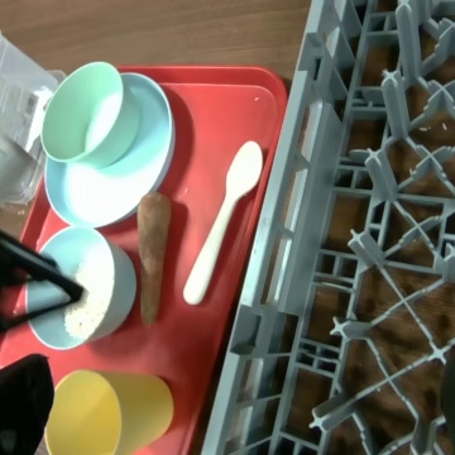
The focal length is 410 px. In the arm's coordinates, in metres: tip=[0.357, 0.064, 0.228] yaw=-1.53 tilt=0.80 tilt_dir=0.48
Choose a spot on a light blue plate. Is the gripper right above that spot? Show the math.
Light blue plate: pixel (94, 195)
Going straight down, the gripper lands at: (372, 354)
Gap right in the image ≈ -0.292 m
Gap up in the image ≈ 0.169 m
Image right, in the arm's axes = (cos(yaw), sin(yaw)) = (cos(-1.53), sin(-1.53)) = (0.041, -0.999)
Image up, in the arm's axes = (-sin(yaw), cos(yaw)) = (0.999, 0.041)
Move = gap right × image right + gap up × image up = -0.292 × (0.041, -0.999) + 0.169 × (0.999, 0.041) = (0.157, 0.299) m
New position = tip + move = (0.357, 0.064) + (0.157, 0.299) = (0.514, 0.363) m
Distance to move = √(0.157² + 0.299²) = 0.338 m
Lined up (within 0.02 m)? 0.338 ≥ 0.02, so no
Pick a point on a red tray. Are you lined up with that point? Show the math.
Red tray: pixel (226, 99)
Going straight down, the gripper lands at: (372, 354)
Gap right in the image ≈ -0.127 m
Gap up in the image ≈ 0.248 m
Image right, in the arm's axes = (cos(yaw), sin(yaw)) = (cos(-1.53), sin(-1.53)) = (0.041, -0.999)
Image up, in the arm's axes = (-sin(yaw), cos(yaw)) = (0.999, 0.041)
Move = gap right × image right + gap up × image up = -0.127 × (0.041, -0.999) + 0.248 × (0.999, 0.041) = (0.243, 0.137) m
New position = tip + move = (0.357, 0.064) + (0.243, 0.137) = (0.600, 0.201) m
Distance to move = √(0.243² + 0.137²) = 0.279 m
Lined up (within 0.02 m)? 0.279 ≥ 0.02, so no
